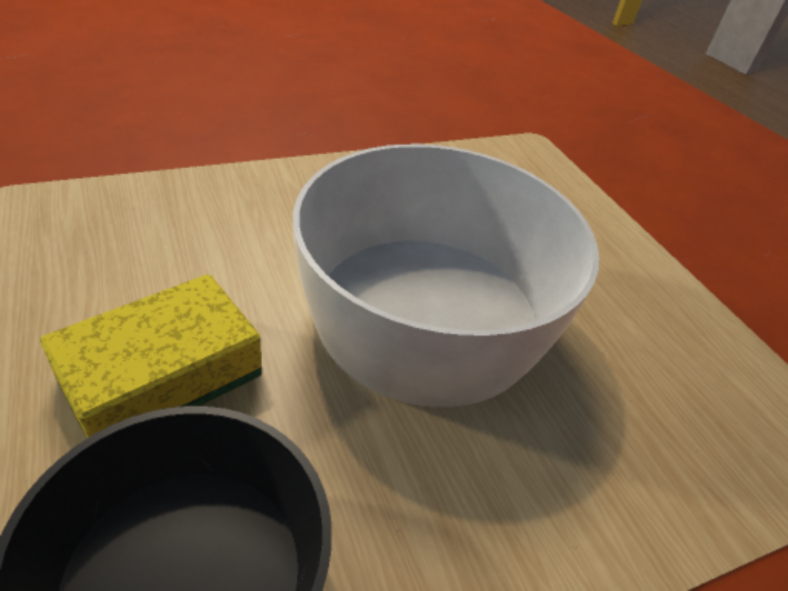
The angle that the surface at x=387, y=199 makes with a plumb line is 11°.
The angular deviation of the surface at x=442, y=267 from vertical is 90°.
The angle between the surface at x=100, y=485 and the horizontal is 71°.
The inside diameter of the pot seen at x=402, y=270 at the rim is 15 cm.
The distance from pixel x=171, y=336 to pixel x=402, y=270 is 15 cm.
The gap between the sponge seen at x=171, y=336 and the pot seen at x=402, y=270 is 3 cm.
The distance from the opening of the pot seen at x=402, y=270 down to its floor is 6 cm.
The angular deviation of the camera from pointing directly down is 47°.
